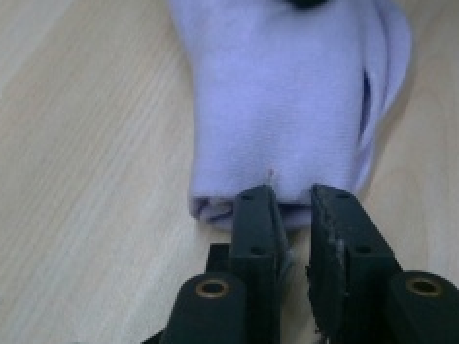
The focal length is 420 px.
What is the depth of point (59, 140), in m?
0.131
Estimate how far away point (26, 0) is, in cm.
15.2
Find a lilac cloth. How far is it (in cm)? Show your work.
Location: (300, 68)
Endpoints: (284, 2), (284, 222)
Size in pixels = 222 − 2 = 220 px
Real size ≈ 6.0 cm
Distance = focal length × real size / size in pixels = 420 × 6.0 / 220 = 11.5 cm
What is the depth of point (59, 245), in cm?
11.9
